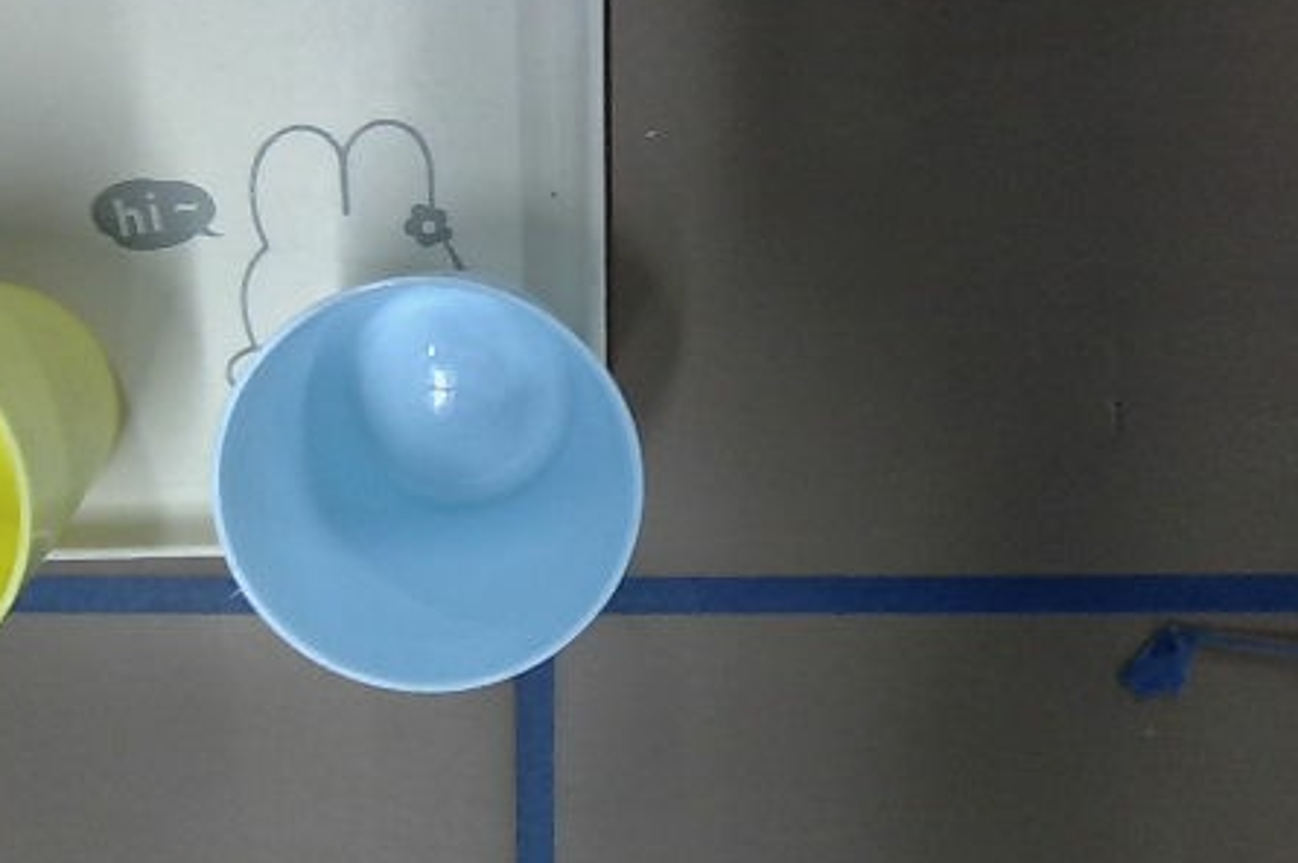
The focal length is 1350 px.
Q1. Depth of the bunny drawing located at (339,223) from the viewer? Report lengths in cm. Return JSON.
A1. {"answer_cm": 31.1}

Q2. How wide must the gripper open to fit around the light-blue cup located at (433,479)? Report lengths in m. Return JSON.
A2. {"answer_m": 0.077}

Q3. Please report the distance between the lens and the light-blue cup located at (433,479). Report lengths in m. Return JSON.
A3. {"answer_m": 0.320}

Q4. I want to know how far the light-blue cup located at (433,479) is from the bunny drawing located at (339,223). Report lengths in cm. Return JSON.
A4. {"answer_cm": 6.4}

